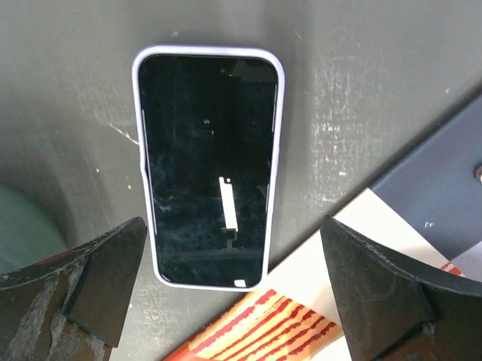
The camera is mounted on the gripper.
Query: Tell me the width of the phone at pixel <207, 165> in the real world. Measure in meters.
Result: ~0.077 m
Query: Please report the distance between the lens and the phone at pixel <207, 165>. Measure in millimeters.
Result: ~164 mm
